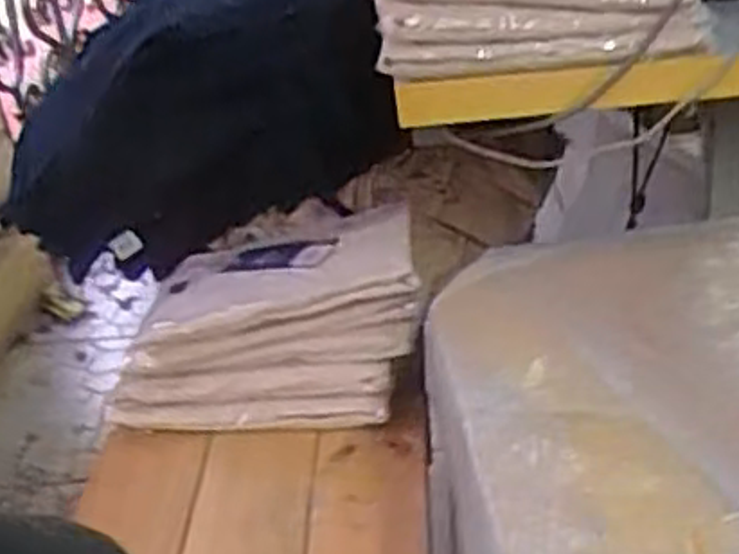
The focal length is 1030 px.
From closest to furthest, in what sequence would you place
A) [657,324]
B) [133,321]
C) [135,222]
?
[657,324], [135,222], [133,321]

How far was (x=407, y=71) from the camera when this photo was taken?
82.7 centimetres

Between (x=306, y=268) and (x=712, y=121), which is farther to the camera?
(x=306, y=268)

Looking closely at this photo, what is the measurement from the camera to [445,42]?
816mm

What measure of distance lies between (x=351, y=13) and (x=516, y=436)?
546 mm

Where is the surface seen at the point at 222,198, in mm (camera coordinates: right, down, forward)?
(-141, -75, 1053)

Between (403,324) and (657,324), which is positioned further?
(403,324)

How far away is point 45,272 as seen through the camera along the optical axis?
207.9 centimetres

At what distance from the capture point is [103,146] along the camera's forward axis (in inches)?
42.95

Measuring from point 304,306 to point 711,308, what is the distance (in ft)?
1.29

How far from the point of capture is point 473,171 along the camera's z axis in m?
1.18

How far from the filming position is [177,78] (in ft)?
3.24

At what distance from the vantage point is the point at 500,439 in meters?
0.57

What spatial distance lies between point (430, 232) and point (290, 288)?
236mm

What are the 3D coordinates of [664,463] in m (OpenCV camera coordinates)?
(0.158, 0.100, 0.535)

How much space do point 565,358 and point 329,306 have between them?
334mm

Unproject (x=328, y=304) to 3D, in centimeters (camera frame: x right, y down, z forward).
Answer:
(-3.6, 2.6, 93.6)

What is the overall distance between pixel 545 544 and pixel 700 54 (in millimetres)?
476

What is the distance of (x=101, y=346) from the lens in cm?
197.3

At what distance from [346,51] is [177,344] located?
0.33m

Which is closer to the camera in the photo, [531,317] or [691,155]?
[531,317]

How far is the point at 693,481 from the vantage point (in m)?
0.52

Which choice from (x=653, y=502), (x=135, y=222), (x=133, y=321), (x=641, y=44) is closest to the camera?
(x=653, y=502)
